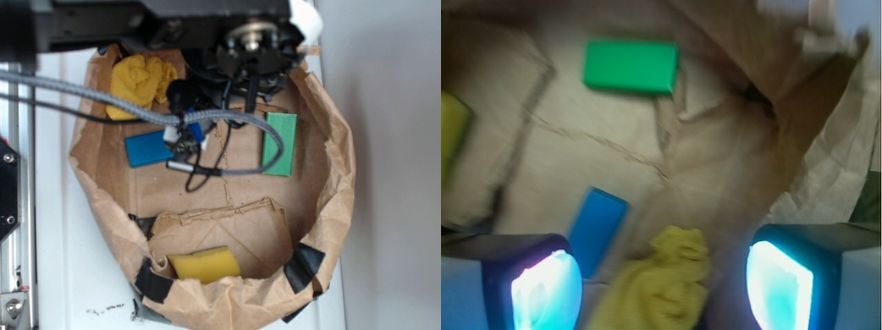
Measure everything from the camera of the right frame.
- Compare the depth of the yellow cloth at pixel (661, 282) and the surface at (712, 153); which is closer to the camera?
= yellow cloth at pixel (661, 282)
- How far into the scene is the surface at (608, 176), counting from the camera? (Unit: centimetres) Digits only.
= 17
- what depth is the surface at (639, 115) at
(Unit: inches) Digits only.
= 7
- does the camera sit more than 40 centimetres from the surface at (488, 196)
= No.
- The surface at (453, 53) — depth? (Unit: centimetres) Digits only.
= 15
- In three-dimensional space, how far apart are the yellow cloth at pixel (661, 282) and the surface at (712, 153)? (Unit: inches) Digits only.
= 4
